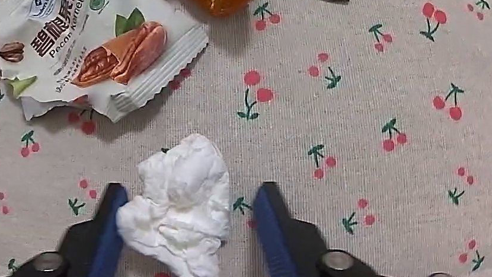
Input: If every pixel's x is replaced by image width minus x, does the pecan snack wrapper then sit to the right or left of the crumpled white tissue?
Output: Right.
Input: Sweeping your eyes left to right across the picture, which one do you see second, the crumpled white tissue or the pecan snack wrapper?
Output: The crumpled white tissue.
